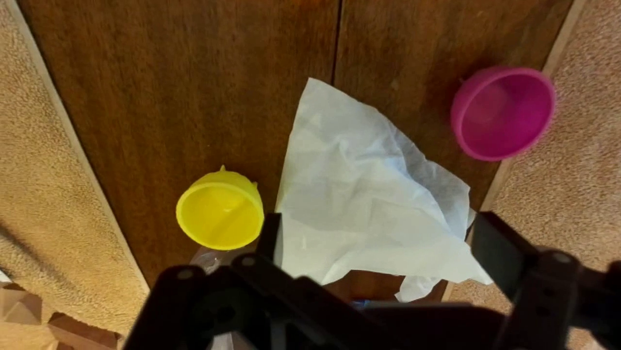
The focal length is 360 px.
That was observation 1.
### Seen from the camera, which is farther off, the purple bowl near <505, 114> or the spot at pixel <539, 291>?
I'd go with the purple bowl near <505, 114>.

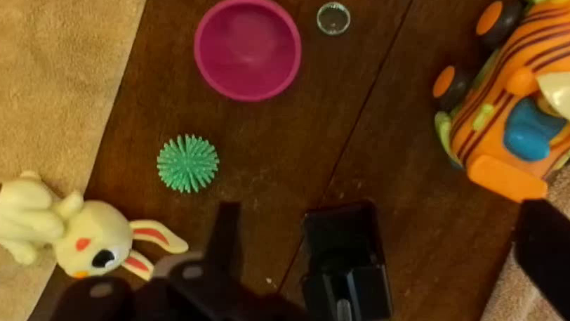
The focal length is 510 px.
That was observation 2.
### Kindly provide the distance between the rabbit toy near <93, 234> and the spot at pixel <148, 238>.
My estimate is 0.049 m.

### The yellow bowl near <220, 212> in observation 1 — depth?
0.267 m from the camera.

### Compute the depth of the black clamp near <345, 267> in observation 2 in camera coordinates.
Close to 0.325 m.

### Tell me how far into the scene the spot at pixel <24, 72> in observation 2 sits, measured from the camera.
Roughly 0.324 m from the viewpoint.

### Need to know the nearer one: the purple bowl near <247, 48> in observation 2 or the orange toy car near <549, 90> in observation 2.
The orange toy car, by the look of it.

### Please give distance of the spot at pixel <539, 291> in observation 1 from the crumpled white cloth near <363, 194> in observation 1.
Around 0.174 m.

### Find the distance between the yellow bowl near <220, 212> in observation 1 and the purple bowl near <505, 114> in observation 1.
0.211 m or so.

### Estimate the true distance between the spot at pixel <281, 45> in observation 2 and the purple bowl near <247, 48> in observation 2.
It comes to 0.023 m.

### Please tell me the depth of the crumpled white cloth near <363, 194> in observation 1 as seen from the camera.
0.263 m, roughly.

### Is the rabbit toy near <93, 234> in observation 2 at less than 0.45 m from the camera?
Yes

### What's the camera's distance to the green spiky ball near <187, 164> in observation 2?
0.333 m.

